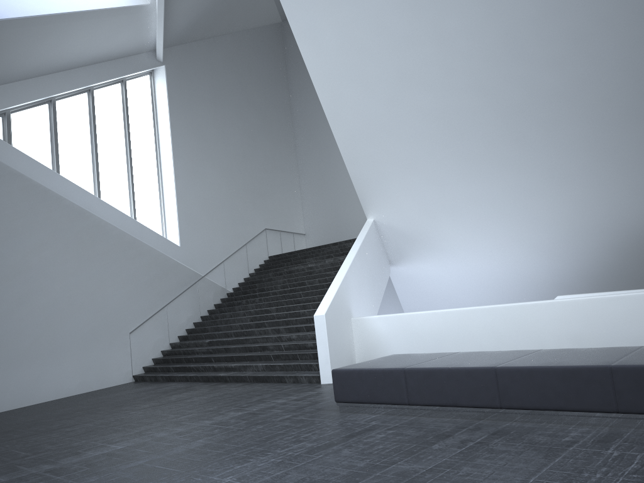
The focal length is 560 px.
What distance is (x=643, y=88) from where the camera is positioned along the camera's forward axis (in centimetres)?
887

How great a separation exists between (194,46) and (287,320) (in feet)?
36.0

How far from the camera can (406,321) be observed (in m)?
11.1

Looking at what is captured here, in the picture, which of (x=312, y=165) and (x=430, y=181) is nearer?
(x=430, y=181)

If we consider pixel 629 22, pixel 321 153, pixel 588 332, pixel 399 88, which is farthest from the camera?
pixel 321 153

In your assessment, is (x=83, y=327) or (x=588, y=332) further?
(x=83, y=327)

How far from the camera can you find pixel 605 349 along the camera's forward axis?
6.36 metres

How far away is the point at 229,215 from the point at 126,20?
742 cm

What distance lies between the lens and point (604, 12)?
823 cm

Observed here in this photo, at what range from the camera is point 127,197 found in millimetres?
16301

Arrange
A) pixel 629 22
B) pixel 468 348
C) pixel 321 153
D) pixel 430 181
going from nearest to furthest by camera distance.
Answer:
pixel 629 22 < pixel 468 348 < pixel 430 181 < pixel 321 153

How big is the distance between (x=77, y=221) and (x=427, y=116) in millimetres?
8796

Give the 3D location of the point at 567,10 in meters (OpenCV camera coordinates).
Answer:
(3.73, -3.51, 8.47)

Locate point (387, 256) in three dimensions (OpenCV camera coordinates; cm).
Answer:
(204, 48, 1728)

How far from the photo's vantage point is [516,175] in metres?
11.8

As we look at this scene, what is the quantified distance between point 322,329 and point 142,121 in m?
10.5

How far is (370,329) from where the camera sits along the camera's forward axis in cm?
1173

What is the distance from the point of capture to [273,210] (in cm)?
2269

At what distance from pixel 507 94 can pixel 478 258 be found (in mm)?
5752

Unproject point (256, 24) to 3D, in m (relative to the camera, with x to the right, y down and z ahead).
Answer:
(-2.76, -9.08, 23.38)

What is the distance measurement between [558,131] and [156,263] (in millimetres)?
11147

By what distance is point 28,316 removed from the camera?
40.1 feet

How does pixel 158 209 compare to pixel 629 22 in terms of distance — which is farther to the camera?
pixel 158 209
